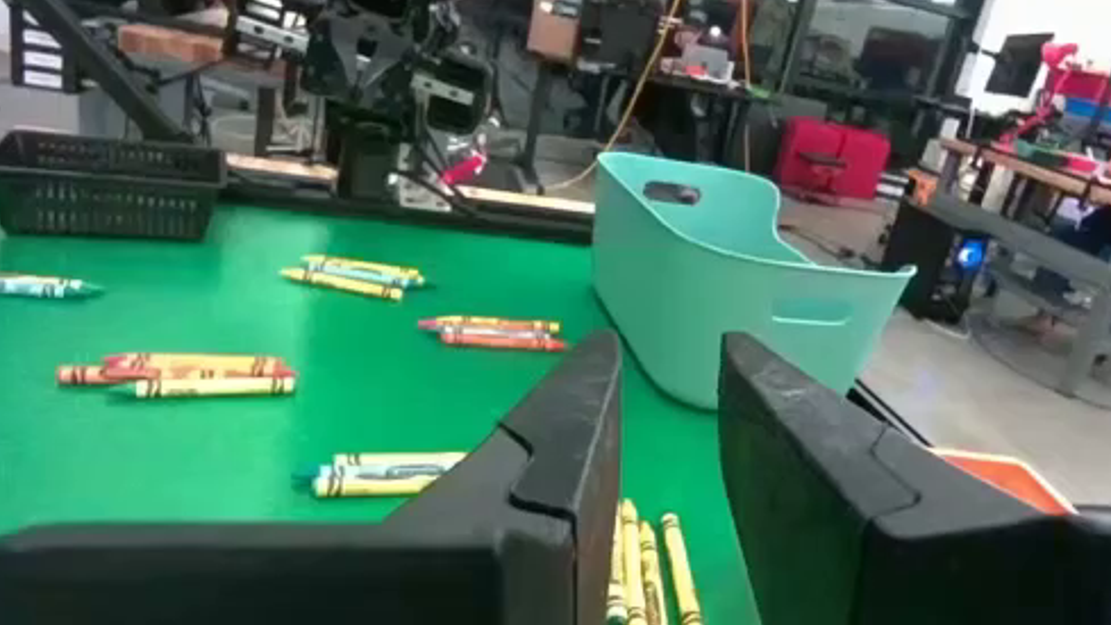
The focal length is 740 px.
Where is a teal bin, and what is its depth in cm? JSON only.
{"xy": [700, 276], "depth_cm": 46.2}
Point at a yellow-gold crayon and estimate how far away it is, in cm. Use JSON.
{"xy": [655, 573], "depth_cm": 33.8}
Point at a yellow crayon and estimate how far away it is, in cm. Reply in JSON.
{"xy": [691, 619], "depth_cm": 31.6}
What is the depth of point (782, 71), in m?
5.54
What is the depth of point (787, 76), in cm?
562.4
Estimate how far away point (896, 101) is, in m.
5.86
